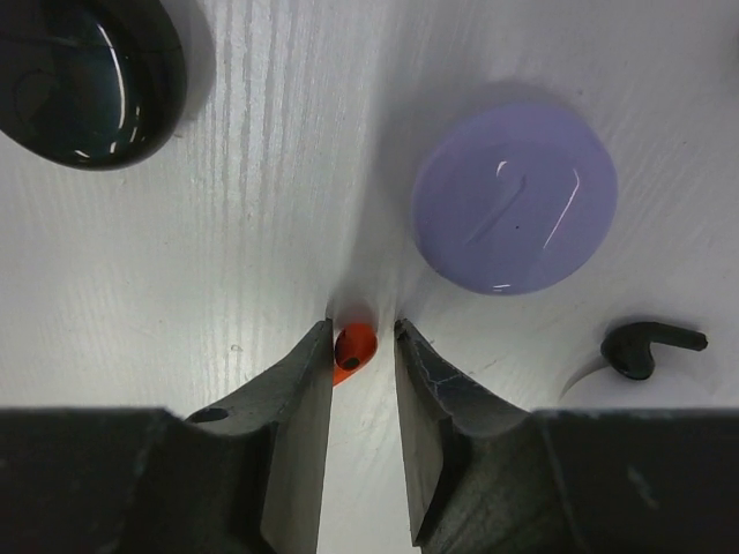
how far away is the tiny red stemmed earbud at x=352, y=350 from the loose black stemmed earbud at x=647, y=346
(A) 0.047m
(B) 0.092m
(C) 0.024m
B
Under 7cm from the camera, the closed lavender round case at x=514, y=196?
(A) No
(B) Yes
A
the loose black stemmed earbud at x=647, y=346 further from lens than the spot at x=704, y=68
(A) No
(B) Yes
B
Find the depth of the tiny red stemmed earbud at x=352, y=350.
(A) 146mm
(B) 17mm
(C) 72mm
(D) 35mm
A
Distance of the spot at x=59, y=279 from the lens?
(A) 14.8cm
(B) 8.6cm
A
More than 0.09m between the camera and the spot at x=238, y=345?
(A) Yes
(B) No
A
